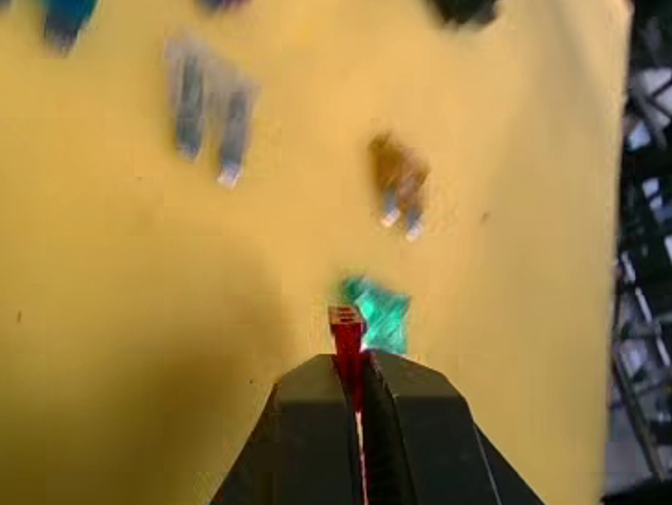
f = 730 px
Does the camera see pixel (385, 387) at a greater distance than pixel (417, 255)? Return a boolean.
False
Tell me the distance from the viewpoint to pixel (216, 281).
It's roughly 12.0 centimeters from the lens.
Determine whether pixel (46, 483) or pixel (221, 13) is closer to the camera.
It looks like pixel (46, 483) is nearer.
Determine whether pixel (317, 174) or pixel (251, 236) is closer to the camera.
Pixel (251, 236) is closest.
